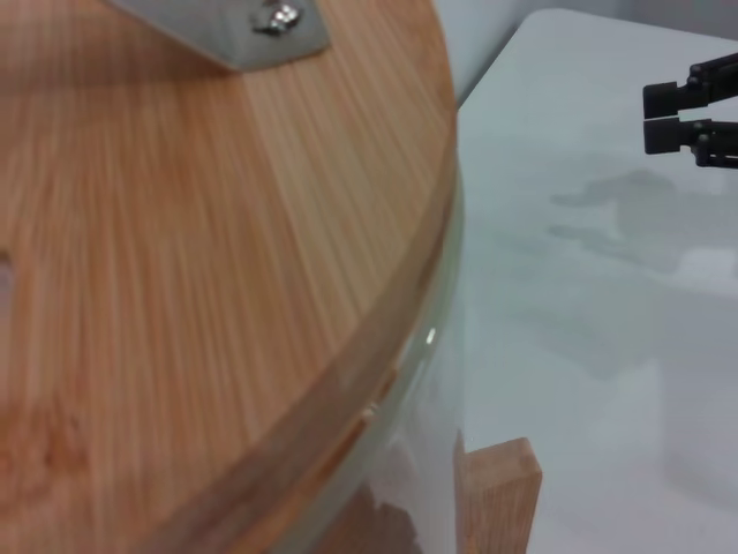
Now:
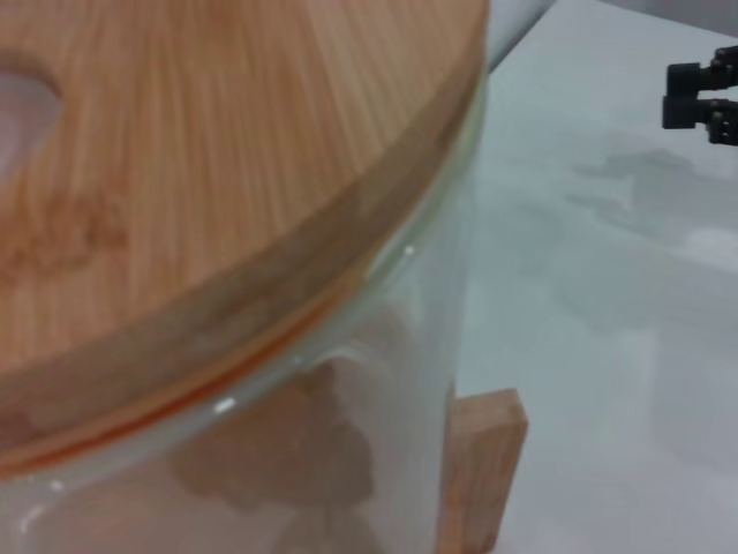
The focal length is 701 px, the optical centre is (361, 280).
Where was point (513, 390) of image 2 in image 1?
[523, 440]
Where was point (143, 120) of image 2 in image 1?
[102, 302]
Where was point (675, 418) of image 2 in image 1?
[687, 437]
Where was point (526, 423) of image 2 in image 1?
[539, 473]
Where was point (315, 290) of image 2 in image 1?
[300, 474]
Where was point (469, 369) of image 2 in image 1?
[475, 402]
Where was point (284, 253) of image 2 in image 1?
[261, 456]
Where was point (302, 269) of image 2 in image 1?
[283, 463]
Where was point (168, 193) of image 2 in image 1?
[132, 395]
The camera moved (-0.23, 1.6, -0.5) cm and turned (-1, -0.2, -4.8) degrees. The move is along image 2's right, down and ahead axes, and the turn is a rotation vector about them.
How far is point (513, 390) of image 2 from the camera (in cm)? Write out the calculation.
Same point in image 1: (523, 440)
Lens distortion: small
Corrected for the turn = (523, 440) rotated by (1, 0.2, 4.8) degrees = (512, 440)
Shift in y = 440 - 390 = 50 px
Pixels from centre = 440 - 280 = 160 px
Depth = (focal length * move down - pixels from centre * move ahead) / shift = (701 * 1.6 - 160 * (-0.5)) / 50 = (1121.6 - (-80)) / 50 = 1201.6 / 50 = 24.0 cm
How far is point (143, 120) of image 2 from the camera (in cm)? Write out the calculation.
Same point in image 1: (102, 302)
Lens distortion: small
Corrected for the turn = (102, 302) rotated by (1, 0.2, 4.8) degrees = (104, 268)
Shift in y = 268 - 120 = 148 px
Pixels from centre = 268 - 280 = -12 px
Depth = (focal length * move down - pixels from centre * move ahead) / shift = (701 * 1.6 - (-12) * (-0.5)) / 148 = (1121.6 - 6) / 148 = 1115.6 / 148 = 7.5 cm
